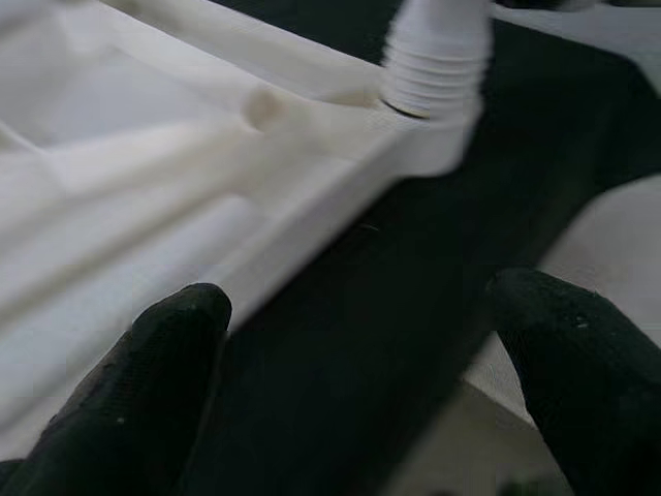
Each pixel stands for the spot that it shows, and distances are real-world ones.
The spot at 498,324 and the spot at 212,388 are 6 centimeters apart.
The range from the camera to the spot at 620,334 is 7 centimeters.
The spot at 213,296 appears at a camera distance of 9 centimeters.
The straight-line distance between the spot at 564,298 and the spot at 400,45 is 17 centimeters.
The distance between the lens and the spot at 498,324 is 9 centimeters.
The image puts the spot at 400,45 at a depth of 21 centimeters.
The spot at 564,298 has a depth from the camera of 8 centimeters.
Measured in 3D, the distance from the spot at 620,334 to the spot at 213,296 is 8 centimeters.
